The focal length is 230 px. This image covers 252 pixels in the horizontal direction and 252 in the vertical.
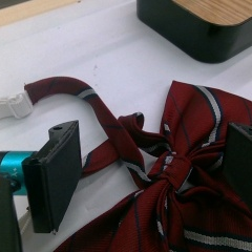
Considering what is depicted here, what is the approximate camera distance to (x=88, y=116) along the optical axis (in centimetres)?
13.9

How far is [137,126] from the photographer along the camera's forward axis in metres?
0.11

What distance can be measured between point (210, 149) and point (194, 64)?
83 millimetres

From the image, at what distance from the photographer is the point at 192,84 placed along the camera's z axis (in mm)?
142

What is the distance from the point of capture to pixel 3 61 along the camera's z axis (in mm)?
171

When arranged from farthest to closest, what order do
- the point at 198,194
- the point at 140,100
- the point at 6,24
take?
the point at 6,24, the point at 140,100, the point at 198,194

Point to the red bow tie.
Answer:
[181,173]

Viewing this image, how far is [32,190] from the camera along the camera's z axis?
6.7 centimetres

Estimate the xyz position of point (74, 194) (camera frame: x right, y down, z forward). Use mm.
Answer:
(-25, 33, 111)

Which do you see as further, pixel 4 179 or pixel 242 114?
pixel 242 114

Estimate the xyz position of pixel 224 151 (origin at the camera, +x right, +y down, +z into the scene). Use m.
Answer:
(0.044, 0.011, 0.100)

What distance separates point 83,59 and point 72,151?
102 millimetres

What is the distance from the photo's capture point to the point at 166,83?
0.16 metres

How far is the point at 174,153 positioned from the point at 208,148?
0.056 feet

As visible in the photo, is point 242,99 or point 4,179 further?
point 242,99

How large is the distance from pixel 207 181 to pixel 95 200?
5.3 cm

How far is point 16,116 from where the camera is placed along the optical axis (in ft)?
0.45

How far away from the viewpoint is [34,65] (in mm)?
167
